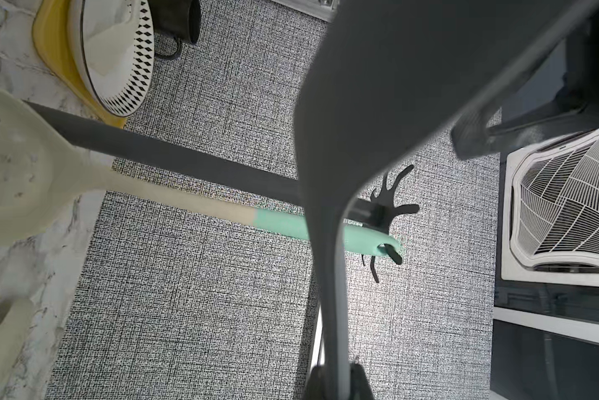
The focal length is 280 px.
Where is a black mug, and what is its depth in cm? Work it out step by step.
Position in the image: (173, 4)
Endpoints: (152, 21), (200, 12)
Span in pixels = √((200 - 152)² + (21 - 12)²) = 49 px
Real span ≈ 9.5 cm
Distance = focal length · real span / span in pixels = 280 · 9.5 / 49 = 54.3 cm
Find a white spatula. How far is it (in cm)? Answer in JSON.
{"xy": [106, 46], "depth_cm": 45.6}
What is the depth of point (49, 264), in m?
0.440
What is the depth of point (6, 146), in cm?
16.3
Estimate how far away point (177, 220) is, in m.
0.585
